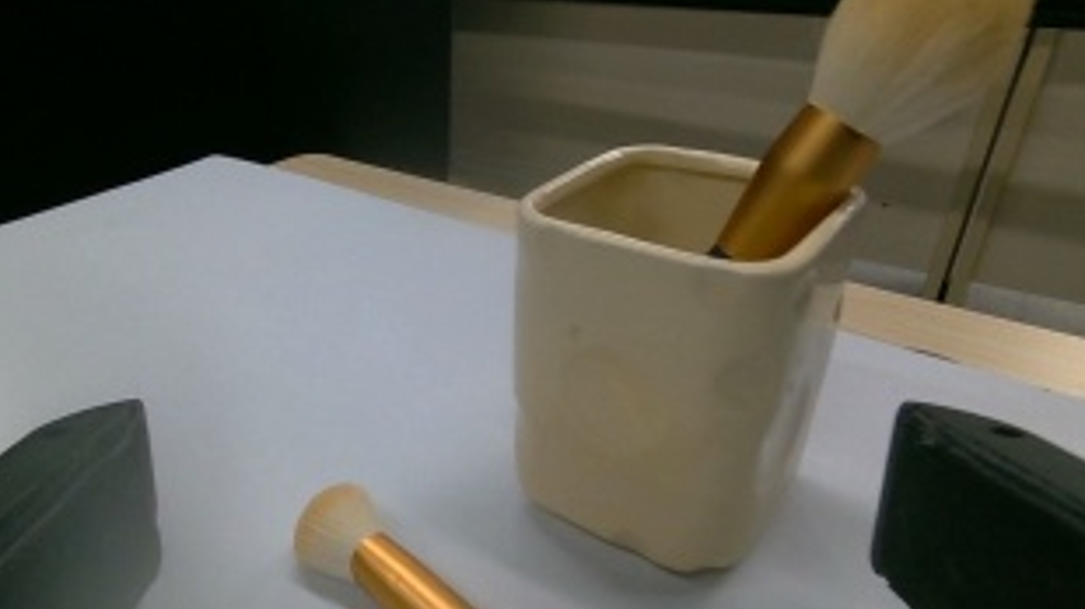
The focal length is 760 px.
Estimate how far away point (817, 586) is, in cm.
23.2
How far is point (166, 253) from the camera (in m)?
0.48
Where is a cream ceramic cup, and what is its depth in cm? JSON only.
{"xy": [673, 337], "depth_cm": 19.3}
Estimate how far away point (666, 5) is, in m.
1.06
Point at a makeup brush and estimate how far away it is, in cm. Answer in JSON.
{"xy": [348, 547], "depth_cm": 22.9}
